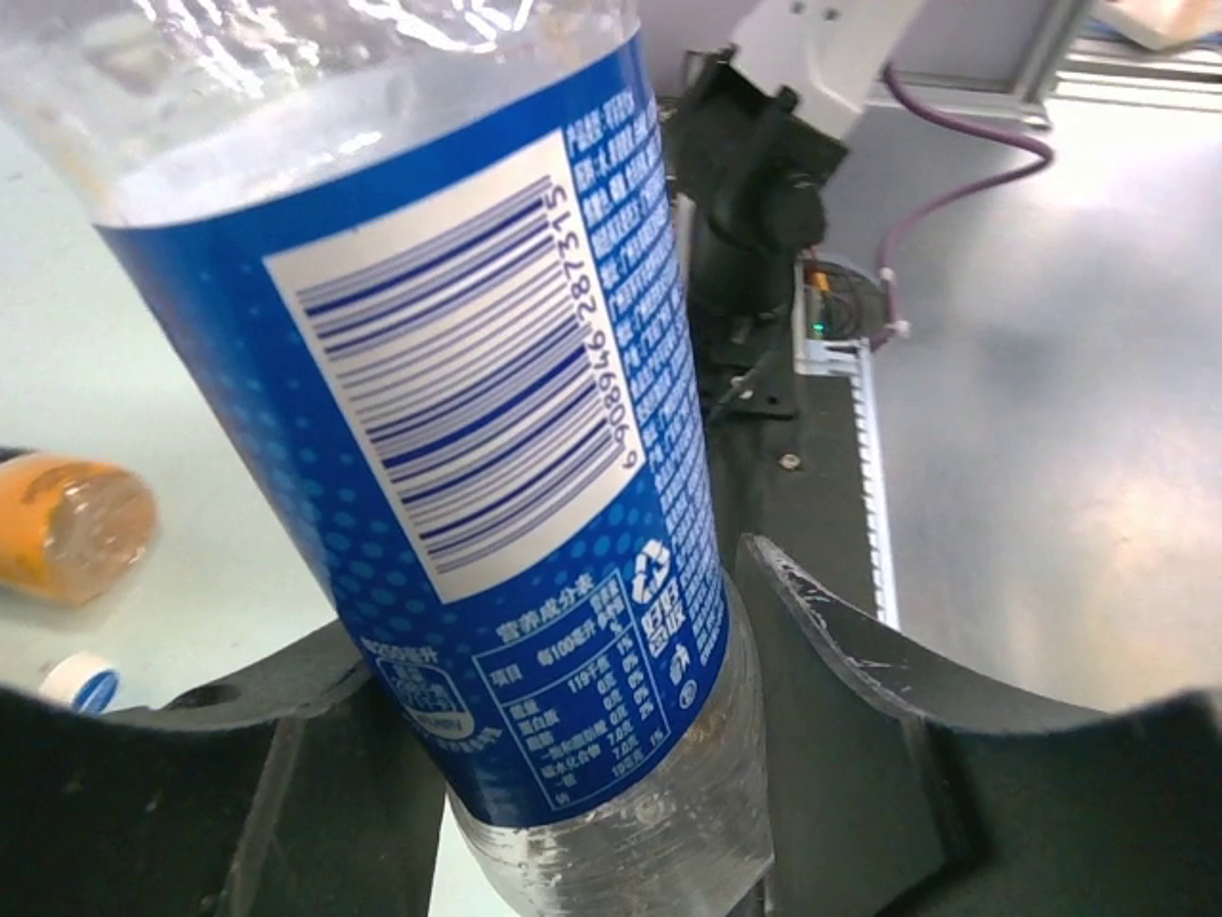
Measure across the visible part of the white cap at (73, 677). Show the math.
True span ≈ 2.7 cm
Opposite edges: (53, 667), (111, 696)
Span in the image = √((111 − 53)² + (696 − 667)²) = 65 px
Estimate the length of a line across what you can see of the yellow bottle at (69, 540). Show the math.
True span ≈ 6.7 cm
Opposite edges: (61, 603), (81, 461)
Span in the image = √((81 − 61)² + (603 − 461)²) = 143 px
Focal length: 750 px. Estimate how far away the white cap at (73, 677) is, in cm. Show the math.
Depth = focal length × true span ÷ span in the image = 750 × 2.7 ÷ 65 = 31.2 cm
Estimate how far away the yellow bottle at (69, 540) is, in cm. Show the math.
Depth = focal length × true span ÷ span in the image = 750 × 6.7 ÷ 143 = 35.1 cm
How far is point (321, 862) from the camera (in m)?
0.07
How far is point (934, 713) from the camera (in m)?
0.07
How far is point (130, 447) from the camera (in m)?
0.42
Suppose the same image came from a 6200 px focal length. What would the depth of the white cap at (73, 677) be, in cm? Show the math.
Depth = focal length × true span ÷ span in the image = 6200 × 2.7 ÷ 65 = 257.5 cm
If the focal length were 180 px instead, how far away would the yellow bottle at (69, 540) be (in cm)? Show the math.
Depth = focal length × true span ÷ span in the image = 180 × 6.7 ÷ 143 = 8.4 cm
